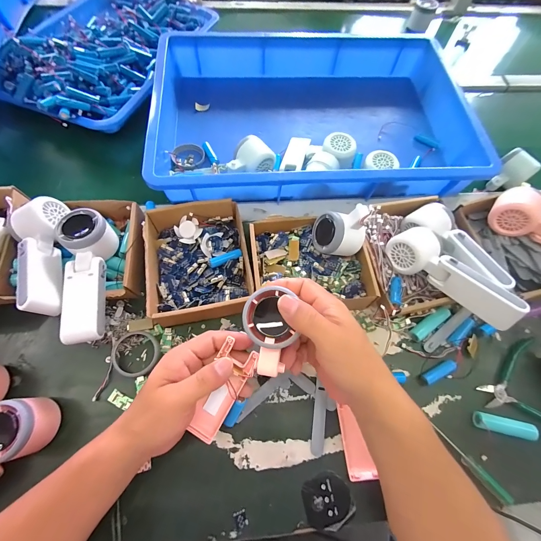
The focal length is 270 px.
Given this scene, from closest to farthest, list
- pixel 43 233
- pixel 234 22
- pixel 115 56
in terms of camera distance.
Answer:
1. pixel 43 233
2. pixel 115 56
3. pixel 234 22

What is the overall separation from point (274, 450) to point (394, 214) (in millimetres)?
372

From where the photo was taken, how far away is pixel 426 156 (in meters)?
0.532

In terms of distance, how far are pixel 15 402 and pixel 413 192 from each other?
63.4 centimetres

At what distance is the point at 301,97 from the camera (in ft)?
1.954

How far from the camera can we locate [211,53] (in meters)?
0.573

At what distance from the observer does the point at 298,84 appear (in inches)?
24.14

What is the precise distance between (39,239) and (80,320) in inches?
5.20

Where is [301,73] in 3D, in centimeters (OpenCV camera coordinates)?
(7.0, -44.3, 61.4)

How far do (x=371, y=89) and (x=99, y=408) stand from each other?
81.4 cm

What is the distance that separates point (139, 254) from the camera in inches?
15.29

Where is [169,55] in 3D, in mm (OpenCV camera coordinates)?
(-201, -427, 542)

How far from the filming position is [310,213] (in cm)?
46.6

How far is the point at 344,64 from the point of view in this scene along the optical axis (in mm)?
602

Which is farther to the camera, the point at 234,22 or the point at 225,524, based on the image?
the point at 234,22

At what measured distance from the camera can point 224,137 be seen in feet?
1.779

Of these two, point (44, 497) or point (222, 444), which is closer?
point (44, 497)

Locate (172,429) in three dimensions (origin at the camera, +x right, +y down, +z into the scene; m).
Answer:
(-0.088, 0.143, 0.246)

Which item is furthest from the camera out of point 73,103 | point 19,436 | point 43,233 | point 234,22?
point 234,22

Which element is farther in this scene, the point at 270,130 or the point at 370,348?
the point at 270,130

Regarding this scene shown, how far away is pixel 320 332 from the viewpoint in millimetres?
232

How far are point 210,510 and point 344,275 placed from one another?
32.5 centimetres

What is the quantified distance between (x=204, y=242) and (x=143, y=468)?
29.5 centimetres
